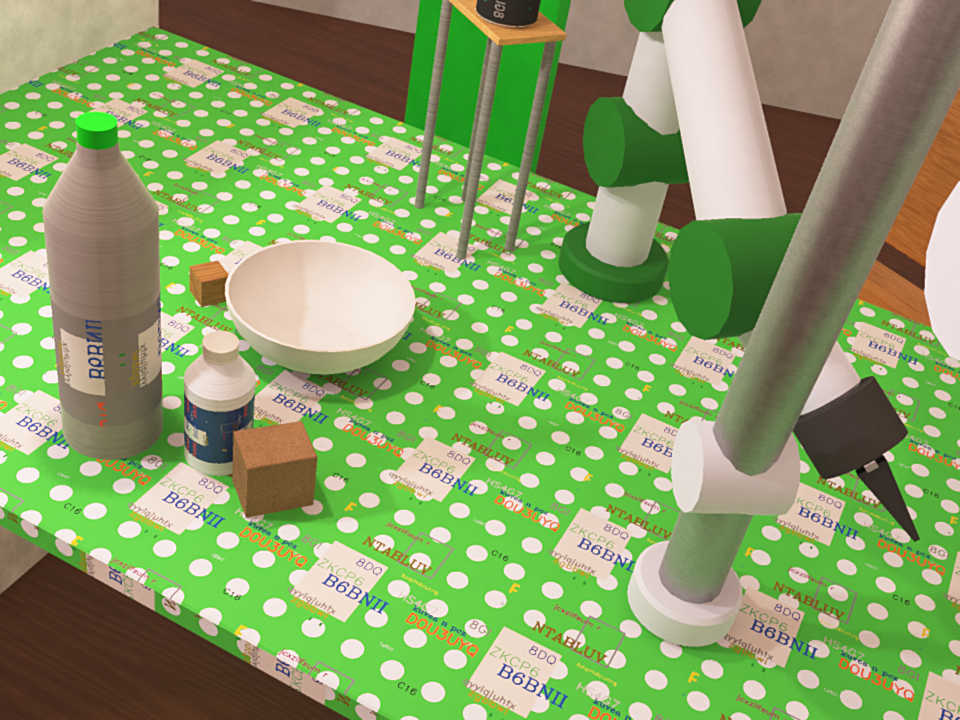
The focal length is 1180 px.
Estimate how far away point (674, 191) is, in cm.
340.4
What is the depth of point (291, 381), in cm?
116.2
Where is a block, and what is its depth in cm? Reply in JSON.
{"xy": [208, 283], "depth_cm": 121.8}
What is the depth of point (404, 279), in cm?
121.4
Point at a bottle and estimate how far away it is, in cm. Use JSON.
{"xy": [217, 403], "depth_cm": 99.5}
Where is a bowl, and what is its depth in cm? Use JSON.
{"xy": [319, 305], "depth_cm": 125.2}
